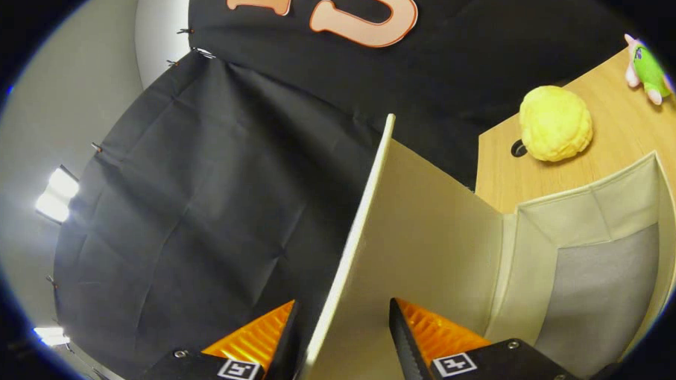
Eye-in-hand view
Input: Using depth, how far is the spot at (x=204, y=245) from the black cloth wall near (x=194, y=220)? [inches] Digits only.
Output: 4.5
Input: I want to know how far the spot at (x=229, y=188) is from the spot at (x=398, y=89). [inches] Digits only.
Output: 28.4
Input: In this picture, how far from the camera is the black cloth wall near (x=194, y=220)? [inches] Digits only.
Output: 31.1
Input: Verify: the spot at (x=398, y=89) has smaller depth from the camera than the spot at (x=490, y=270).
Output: no
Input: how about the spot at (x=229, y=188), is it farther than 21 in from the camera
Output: yes
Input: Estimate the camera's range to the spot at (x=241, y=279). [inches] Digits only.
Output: 29.3
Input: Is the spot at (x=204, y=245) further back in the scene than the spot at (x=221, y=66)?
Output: no
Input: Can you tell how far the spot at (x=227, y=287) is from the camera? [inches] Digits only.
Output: 28.6
